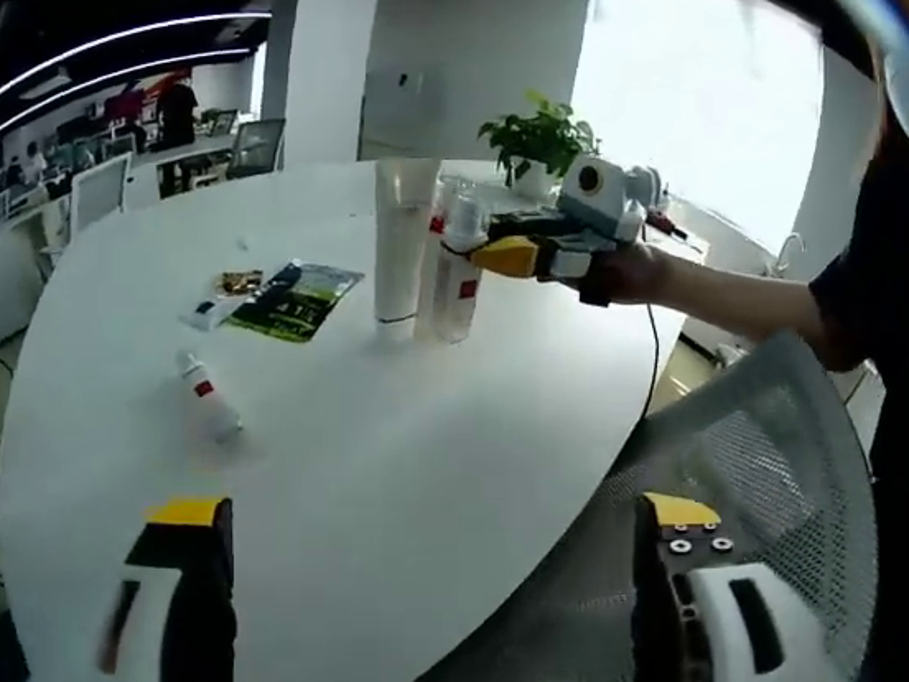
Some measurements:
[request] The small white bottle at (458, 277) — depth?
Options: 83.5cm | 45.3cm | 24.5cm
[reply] 24.5cm
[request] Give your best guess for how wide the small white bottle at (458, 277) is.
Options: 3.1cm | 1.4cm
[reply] 3.1cm
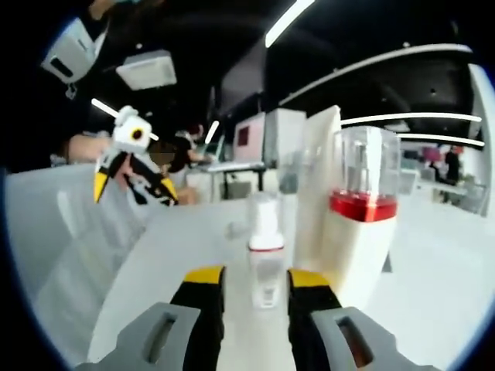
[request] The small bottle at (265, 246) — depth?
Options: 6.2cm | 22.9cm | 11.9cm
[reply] 11.9cm
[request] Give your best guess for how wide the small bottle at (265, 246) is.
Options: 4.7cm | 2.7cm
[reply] 2.7cm
